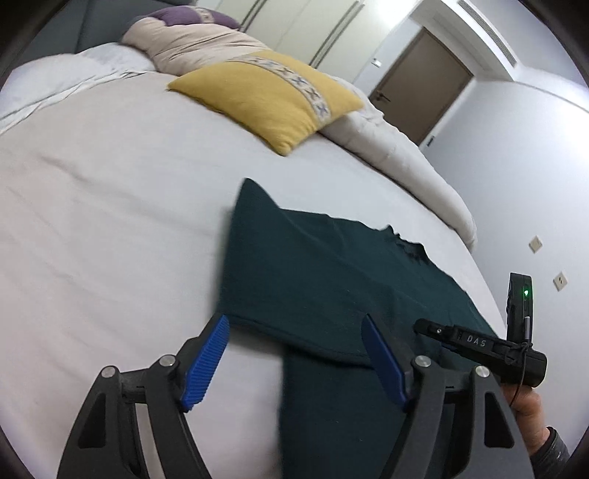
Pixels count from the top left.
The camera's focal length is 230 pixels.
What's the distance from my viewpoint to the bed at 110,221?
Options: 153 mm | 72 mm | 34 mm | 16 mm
153 mm
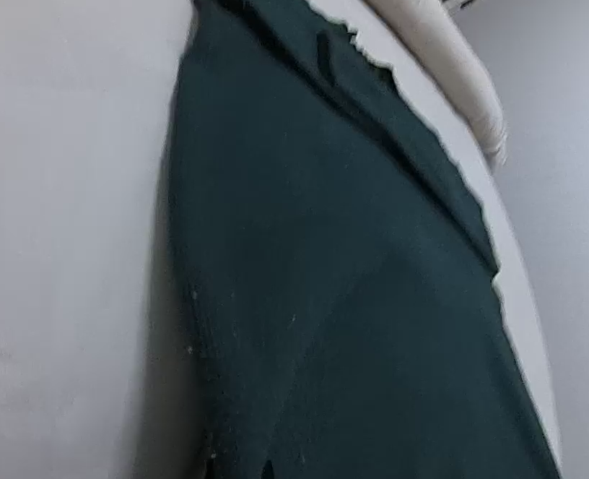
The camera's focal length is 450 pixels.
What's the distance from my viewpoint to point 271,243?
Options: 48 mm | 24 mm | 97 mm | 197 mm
197 mm
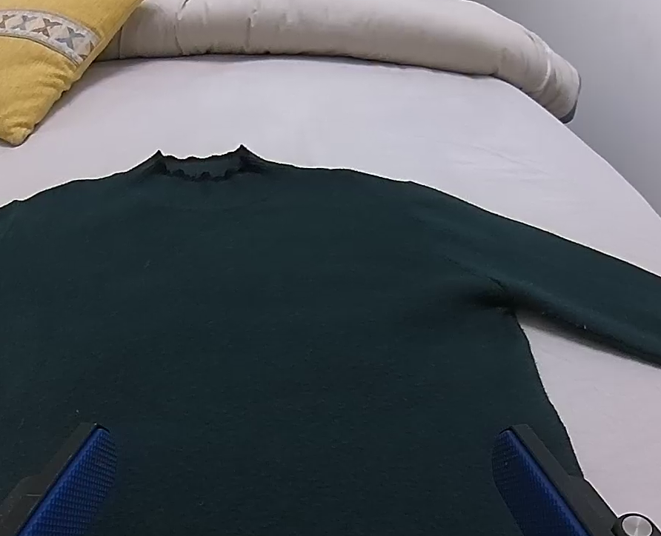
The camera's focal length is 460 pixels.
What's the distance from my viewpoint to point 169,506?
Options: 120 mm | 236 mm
236 mm
